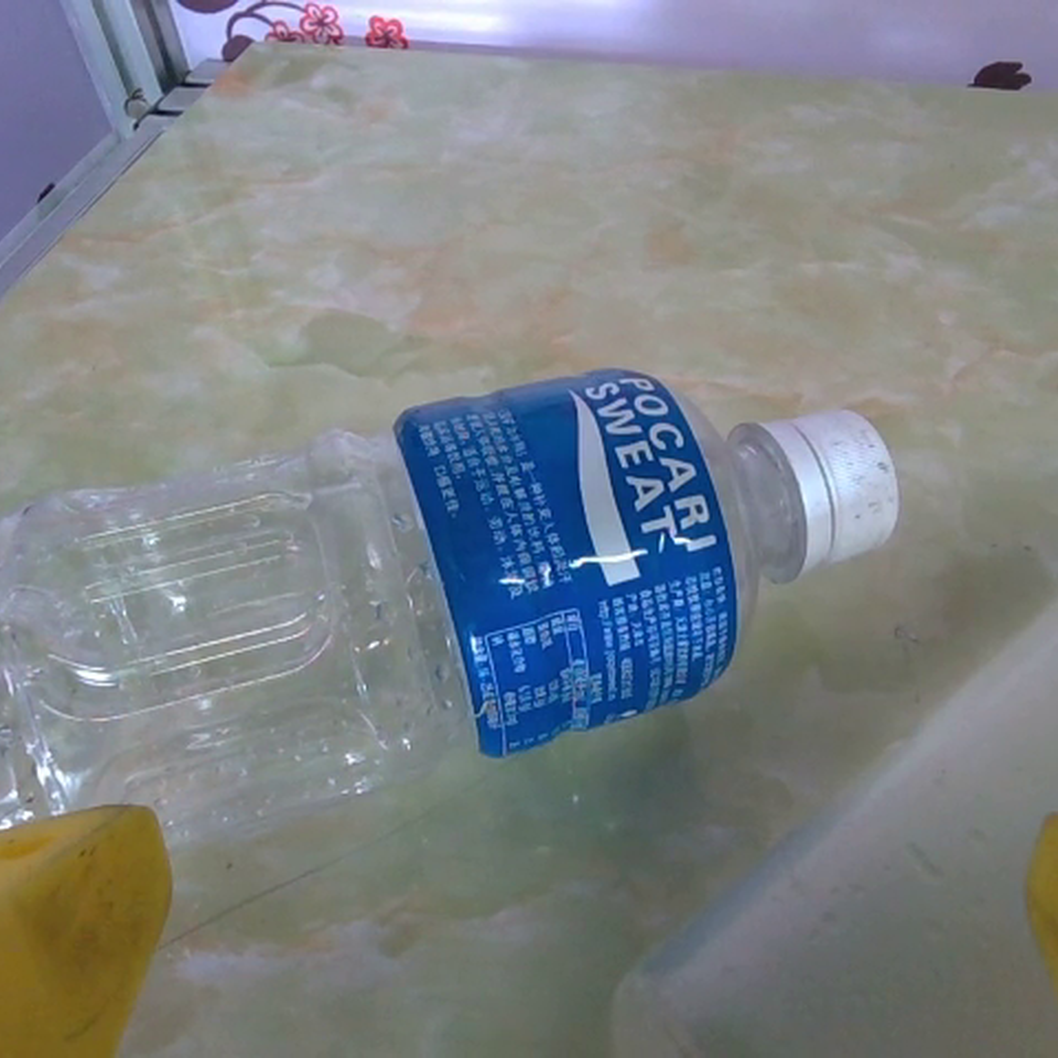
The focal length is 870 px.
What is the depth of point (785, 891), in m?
0.106
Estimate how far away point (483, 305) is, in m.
0.267
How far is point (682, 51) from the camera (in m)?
0.398
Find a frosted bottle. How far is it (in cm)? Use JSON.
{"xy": [1028, 728], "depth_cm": 12.2}
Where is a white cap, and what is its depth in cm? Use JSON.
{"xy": [845, 486], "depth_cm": 16.0}
